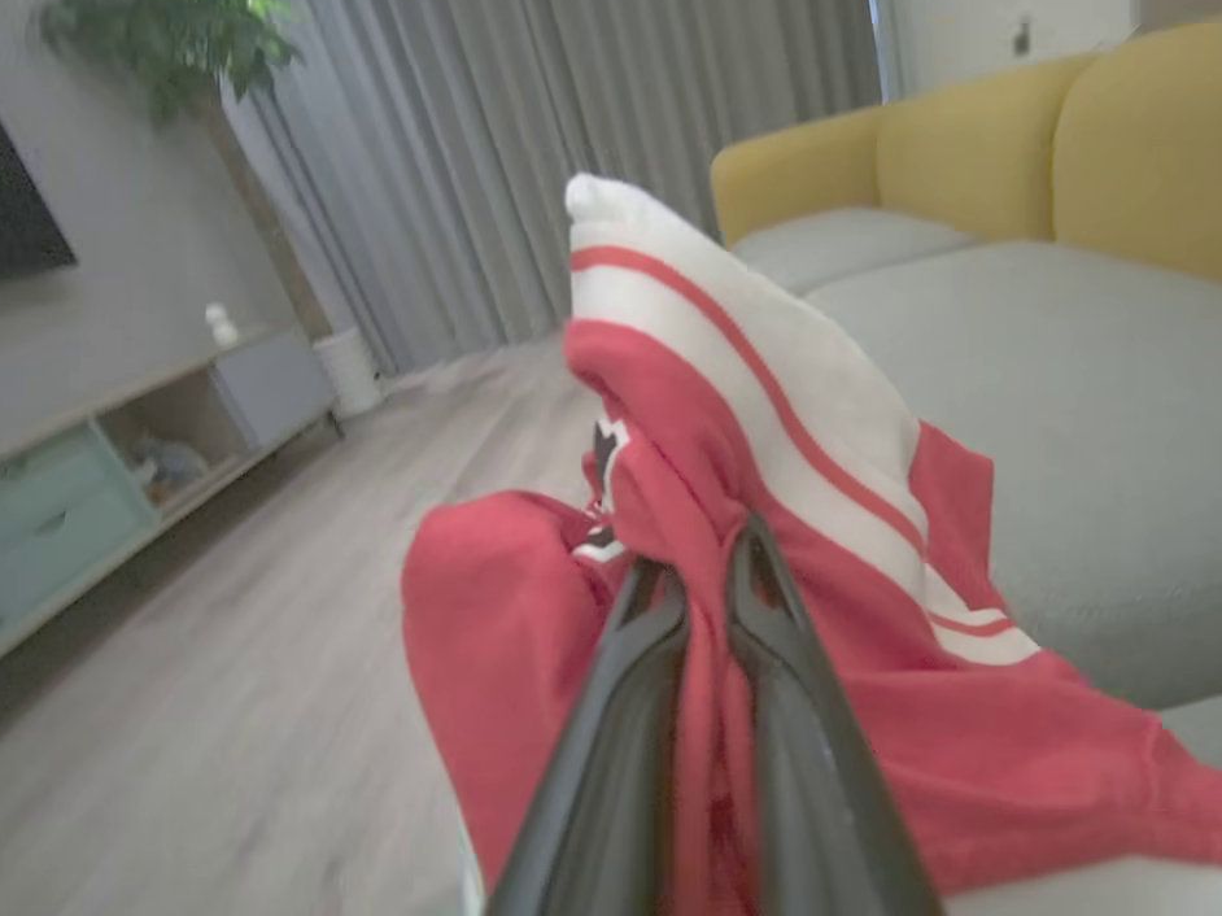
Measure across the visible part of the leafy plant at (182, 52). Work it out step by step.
Physical span ≈ 71.9 cm
Edges: (77, 52), (297, 52)
Apparent span = 297 - 77 = 220 px
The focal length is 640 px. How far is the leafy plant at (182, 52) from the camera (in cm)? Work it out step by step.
Distance from the camera = focal length × physical span / apparent span = 640 × 71.9 / 220 = 209.2 cm
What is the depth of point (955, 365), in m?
0.78
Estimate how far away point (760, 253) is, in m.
1.91
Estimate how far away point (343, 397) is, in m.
2.77
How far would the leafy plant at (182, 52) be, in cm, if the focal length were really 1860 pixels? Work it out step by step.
Distance from the camera = focal length × physical span / apparent span = 1860 × 71.9 / 220 = 607.9 cm
